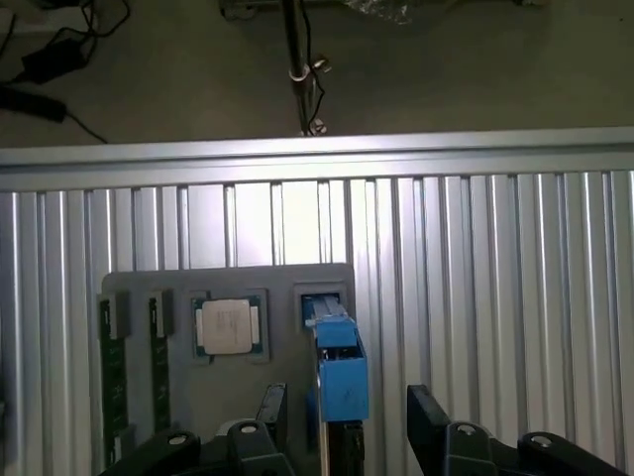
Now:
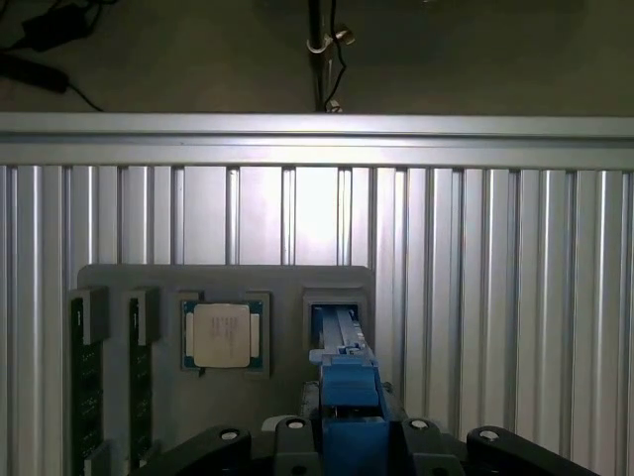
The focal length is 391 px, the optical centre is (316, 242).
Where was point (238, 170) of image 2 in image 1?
[233, 187]
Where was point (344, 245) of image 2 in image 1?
[325, 246]
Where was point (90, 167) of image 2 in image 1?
[107, 190]
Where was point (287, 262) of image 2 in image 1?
[278, 263]
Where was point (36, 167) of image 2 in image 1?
[61, 192]
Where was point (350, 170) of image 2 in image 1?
[327, 182]
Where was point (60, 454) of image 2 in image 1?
[91, 438]
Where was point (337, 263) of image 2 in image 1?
[320, 261]
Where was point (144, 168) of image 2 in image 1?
[153, 188]
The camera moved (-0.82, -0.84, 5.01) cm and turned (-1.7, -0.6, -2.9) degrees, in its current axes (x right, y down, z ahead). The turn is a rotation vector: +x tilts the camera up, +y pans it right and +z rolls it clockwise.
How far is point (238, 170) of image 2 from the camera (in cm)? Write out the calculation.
In image 1: (233, 187)
Lens distortion: small
Corrected for the turn = (233, 187) rotated by (1.7, 0.6, 2.9) degrees = (240, 171)
Disparity in x = 240 - 238 = 2 px, too small to triangulate
Depth by eye ≈ 27.6 cm
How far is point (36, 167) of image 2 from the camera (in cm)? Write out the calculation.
In image 1: (61, 192)
Lens distortion: small
Corrected for the turn = (61, 192) rotated by (1.7, 0.6, 2.9) degrees = (69, 168)
Disparity in x = 69 - 36 = 33 px
Pixels from centre = 69 - 316 = -247 px
Depth = (focal length × move right - pixels from centre × move ahead) / disparity = (391 × (-0.82) - (-247) × 5.01) / 33 = (-320.62 - (-1237.47)) / 33 = 916.85 / 33 = 27.8 cm
